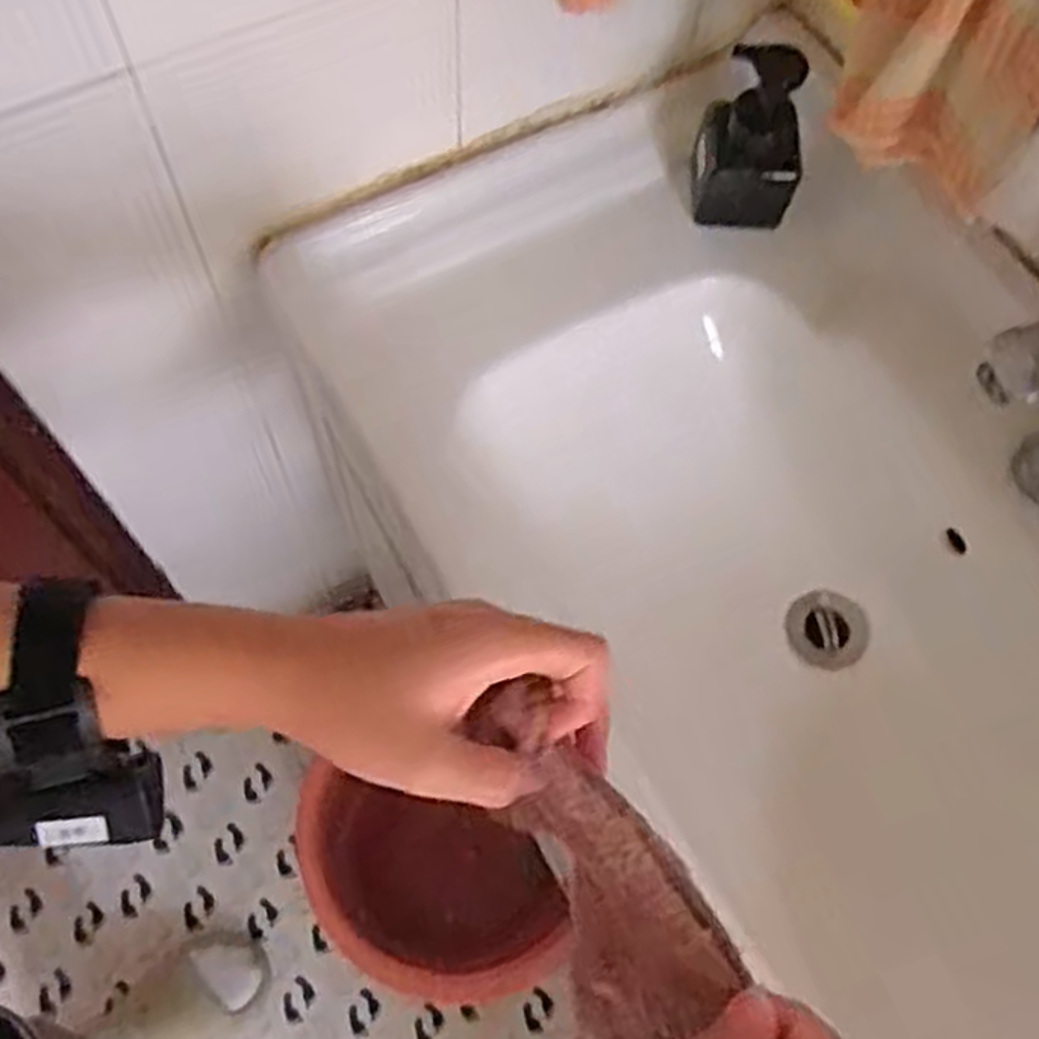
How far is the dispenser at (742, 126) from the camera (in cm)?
72.4
